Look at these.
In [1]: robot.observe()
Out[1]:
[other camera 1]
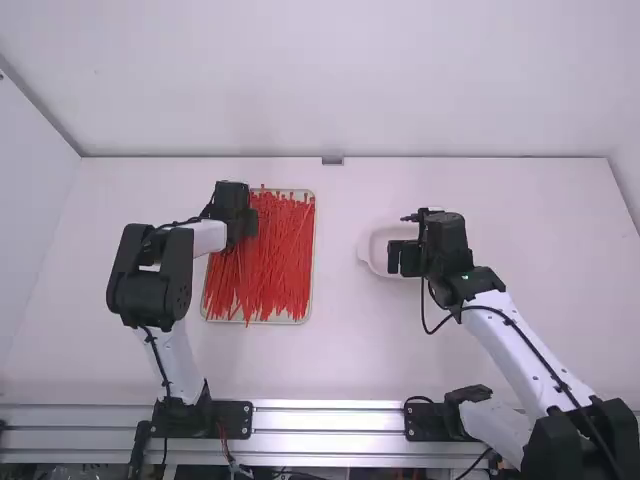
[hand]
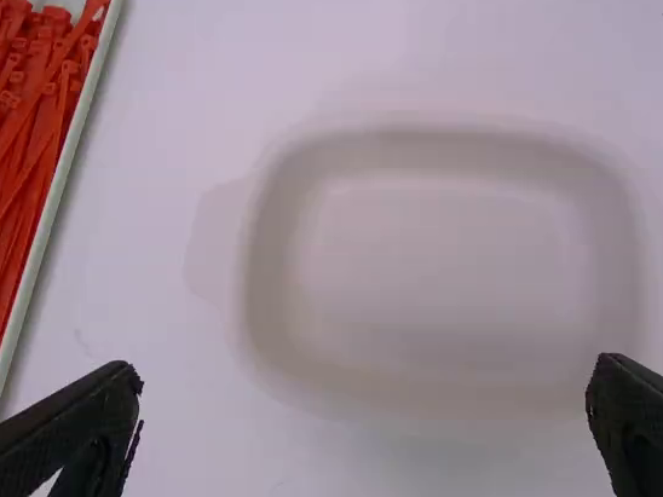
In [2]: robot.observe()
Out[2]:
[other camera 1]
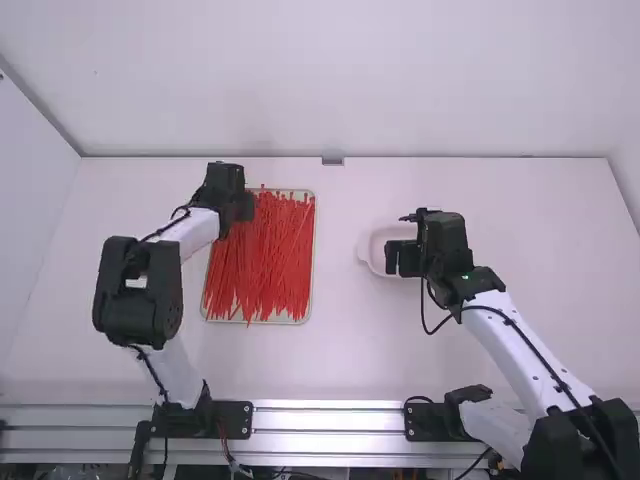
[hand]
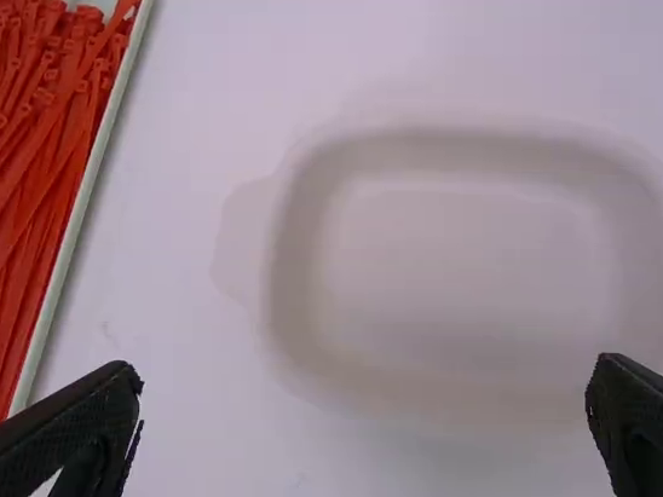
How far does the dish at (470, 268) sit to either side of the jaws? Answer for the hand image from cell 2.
0.055 m to the right
